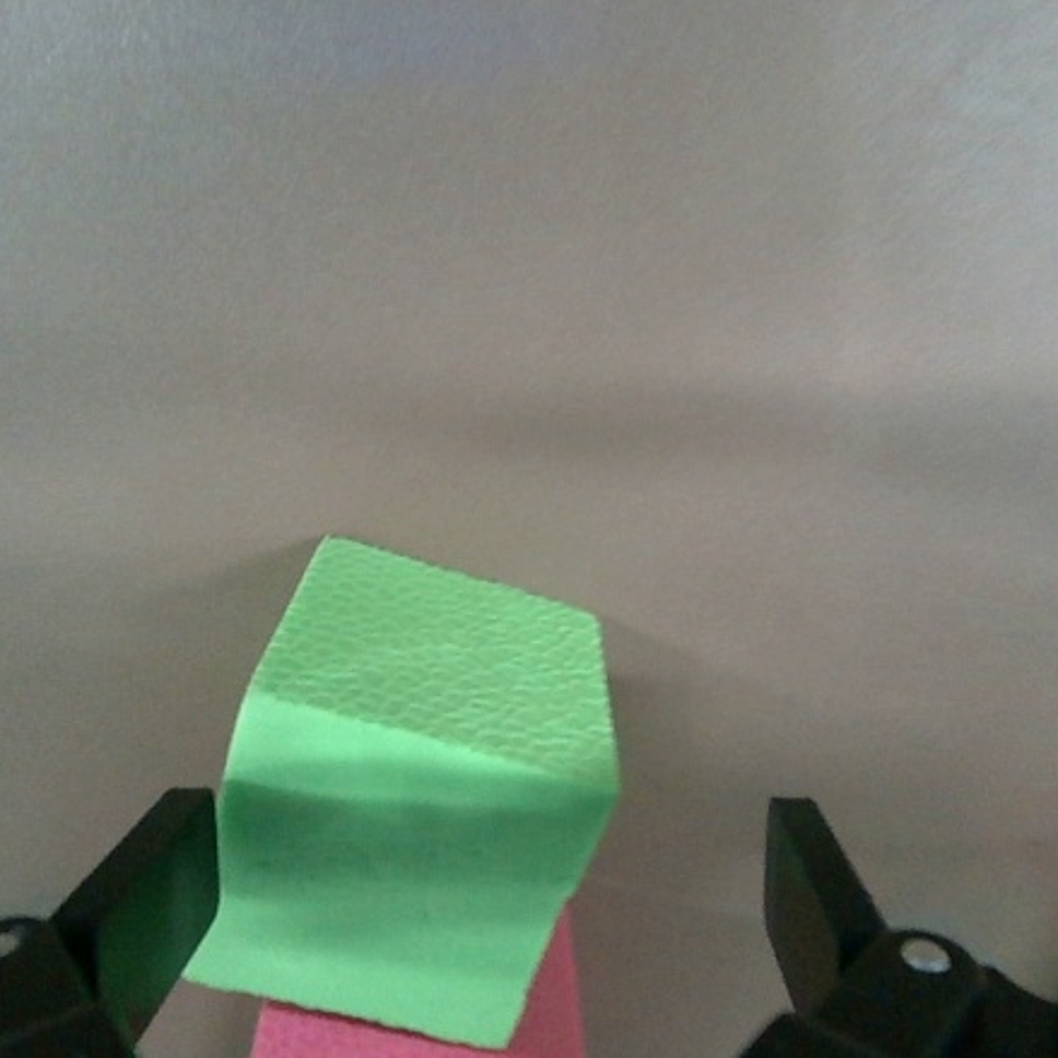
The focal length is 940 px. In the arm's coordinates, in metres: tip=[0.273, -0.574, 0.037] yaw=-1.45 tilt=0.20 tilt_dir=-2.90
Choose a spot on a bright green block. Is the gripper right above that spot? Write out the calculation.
Bright green block: pixel (425, 770)
Going straight down, the gripper lands at: (493, 843)
Gap right in the picture ≈ -0.009 m
Gap up in the picture ≈ 0.026 m
Picture right, in the arm's axes = (cos(yaw), sin(yaw)) = (cos(-1.45), sin(-1.45)) = (0.121, -0.993)
Picture up, in the arm's axes = (-sin(yaw), cos(yaw)) = (0.993, 0.121)
Move = gap right × picture right + gap up × picture up = -0.009 × (0.121, -0.993) + 0.026 × (0.993, 0.121) = (0.025, 0.012) m
Target = tip + move = (0.273, -0.574) + (0.025, 0.012) = (0.298, -0.562) m
Distance to move = √(0.025² + 0.012²) = 0.028 m
Lined up (within 0.02 m)? 0.028 ≥ 0.02, so no
